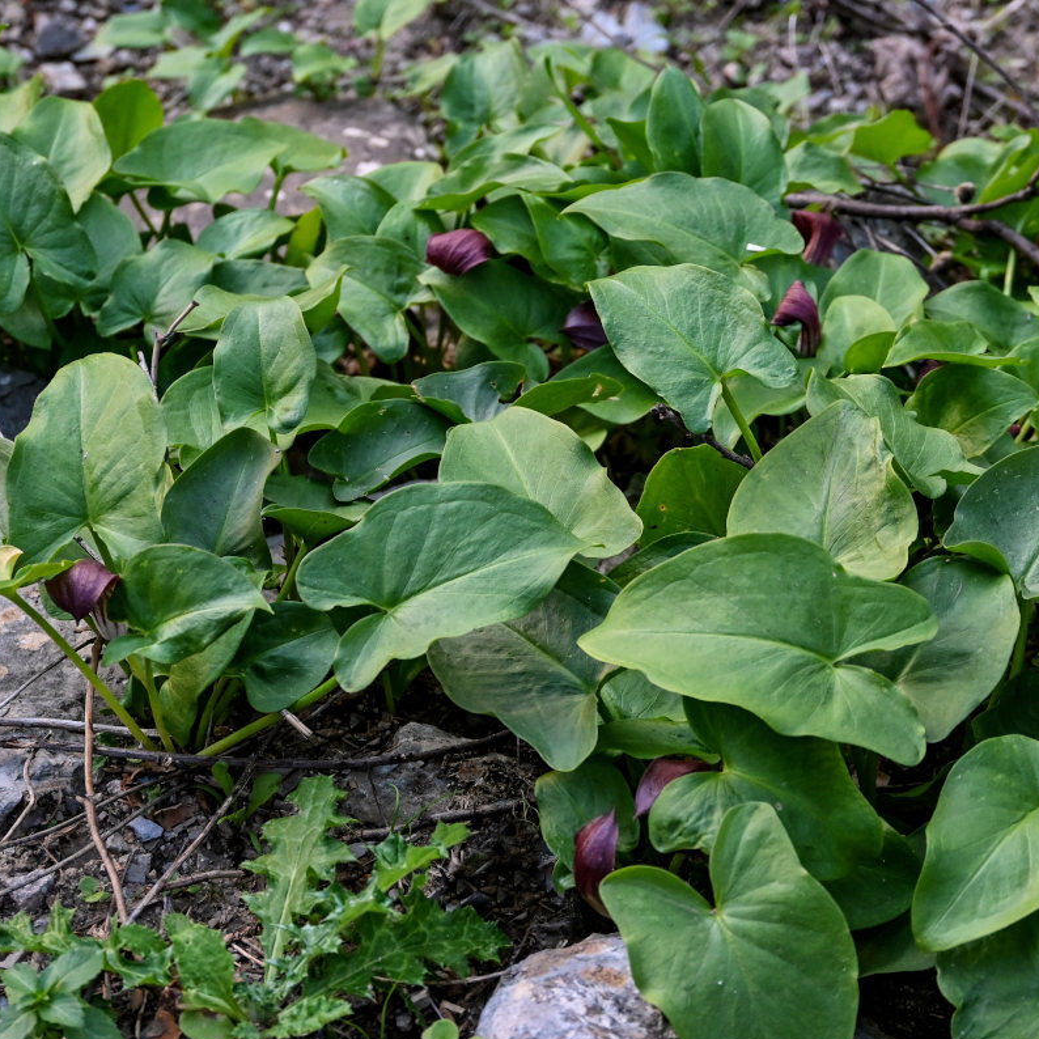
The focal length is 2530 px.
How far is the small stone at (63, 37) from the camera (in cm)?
139.0
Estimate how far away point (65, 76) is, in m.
1.340
